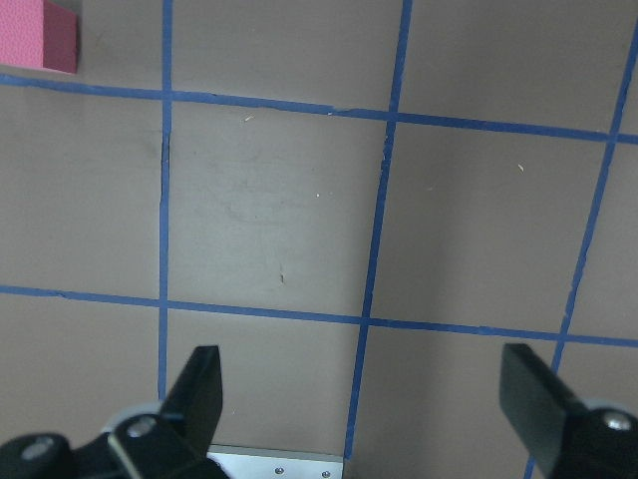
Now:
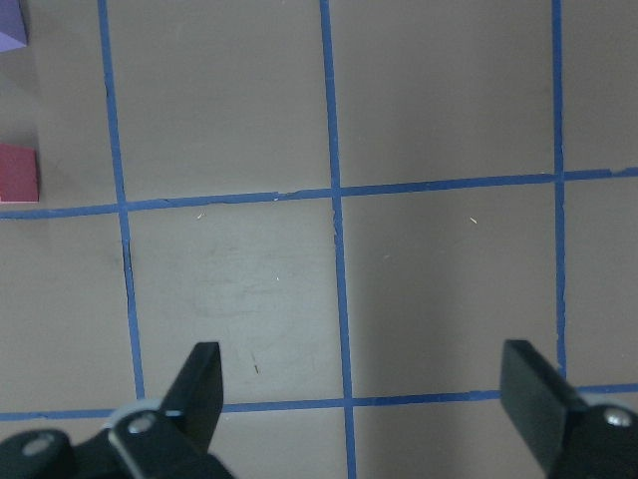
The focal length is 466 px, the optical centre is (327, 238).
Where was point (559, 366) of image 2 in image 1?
[565, 315]
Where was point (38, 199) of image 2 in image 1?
[76, 71]
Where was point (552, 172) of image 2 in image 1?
[607, 131]
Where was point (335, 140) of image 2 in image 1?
[401, 60]
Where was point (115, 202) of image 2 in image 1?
[159, 88]
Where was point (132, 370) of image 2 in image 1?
[158, 263]
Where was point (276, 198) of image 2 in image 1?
[330, 112]
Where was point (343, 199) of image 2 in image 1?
[398, 124]
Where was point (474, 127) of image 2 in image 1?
[543, 72]
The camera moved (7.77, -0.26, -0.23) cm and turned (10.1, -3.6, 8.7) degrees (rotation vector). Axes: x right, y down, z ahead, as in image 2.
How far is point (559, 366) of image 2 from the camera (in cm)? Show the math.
Same point in image 1: (565, 315)
Lens distortion: small
With the camera's turn undone = (565, 315) rotated by (-10.1, 3.6, -8.7) degrees = (630, 364)
Shift in x = 630 - 559 = 71 px
Pixels from centre = 630 - 327 = 303 px
Depth = (focal length × move right - pixels from centre × move ahead) / shift = (466 × 7.77 - 303 × (-0.23)) / 71 = (3620.82 - (-69.69)) / 71 = 3690.51 / 71 = 52.0 cm
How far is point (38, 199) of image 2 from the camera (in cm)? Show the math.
Same point in image 1: (76, 71)
Lens distortion: small
With the camera's turn undone = (76, 71) rotated by (-10.1, 3.6, -8.7) degrees = (107, 197)
Shift in x = 107 - 38 = 69 px
Pixels from centre = 107 - 327 = -220 px
Depth = (focal length × move right - pixels from centre × move ahead) / shift = (466 × 7.77 - (-220) × (-0.23)) / 69 = (3620.82 - 50.6) / 69 = 3570.22 / 69 = 51.7 cm
